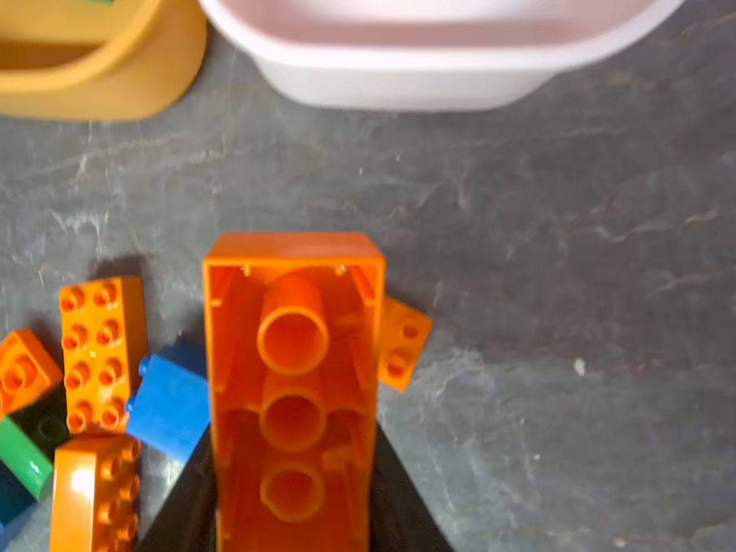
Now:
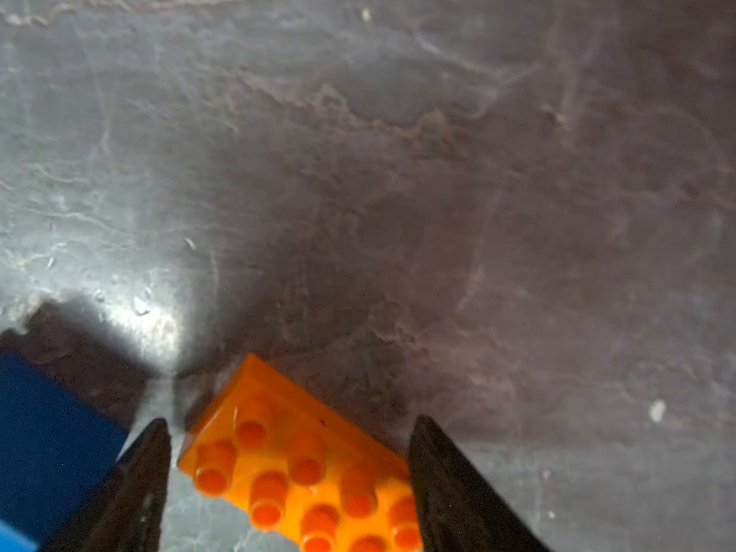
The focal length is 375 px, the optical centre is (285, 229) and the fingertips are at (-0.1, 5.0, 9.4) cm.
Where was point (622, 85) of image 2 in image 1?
[485, 185]
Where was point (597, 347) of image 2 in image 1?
[523, 324]
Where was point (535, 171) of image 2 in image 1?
[455, 229]
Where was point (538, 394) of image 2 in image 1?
[497, 359]
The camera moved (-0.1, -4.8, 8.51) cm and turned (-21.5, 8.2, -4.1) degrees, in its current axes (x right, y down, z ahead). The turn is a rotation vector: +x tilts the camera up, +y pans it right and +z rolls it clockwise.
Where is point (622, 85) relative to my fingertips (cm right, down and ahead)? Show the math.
Match in image 1: (485, 185)
Lens distortion: small
Without the rotation = (485, 185) rotated by (21.5, -8.2, 4.1) degrees = (446, 51)
Shift in x = 446 - 622 = -176 px
Pixels from centre = 446 - 285 = 161 px
Depth = (focal length × move right - pixels from centre × move ahead) / shift = (375 × (-0.1) - 161 × 8.51) / (-176) = (-37.5 - 1370.11) / (-176) = -1407.61 / (-176) = 8.0 cm
Right of the camera ≈ 7.2 cm
Down from the camera ≈ -2.9 cm
Offset = (right, down, depth) - fingertips = (7.2, -2.9, 8.0) - (-0.1, 5.0, 9.4) = (7.3, -7.9, -1.4) cm
If I closed now, would that point be between the fingertips? no
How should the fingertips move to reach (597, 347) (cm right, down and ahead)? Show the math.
Match in image 1: (523, 324)
Lens distortion: small
Without the rotation = (523, 324) rotated by (21.5, -8.2, 4.1) degrees = (446, 193)
Shift in y = 193 - 347 = -154 px
Pixels from centre = 193 - 229 = -36 px
Depth = (focal length × move down - pixels from centre × move ahead) / shift = (375 × (-4.8) - (-36) × 8.51) / (-154) = (-1800 - (-306.36)) / (-154) = -1493.64 / (-154) = 9.7 cm
Right of the camera ≈ 8.1 cm
Down from the camera ≈ 2.9 cm
Offset = (right, down, depth) - fingertips = (8.1, 2.9, 9.7) - (-0.1, 5.0, 9.4) = (8.2, -2.1, 0.3) cm
If I closed now, would that point be between the fingertips? no
